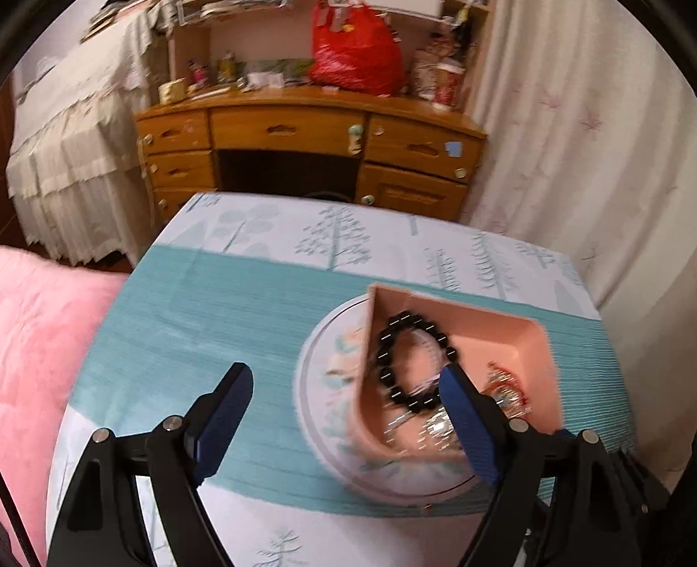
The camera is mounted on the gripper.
less depth (the pink tray at (502, 322) vs point (473, 268)): The pink tray at (502, 322).
depth margin point (389, 171) over point (301, 304): 52cm.
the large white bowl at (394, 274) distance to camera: Not in frame.
point (121, 355) distance to camera: 20cm.
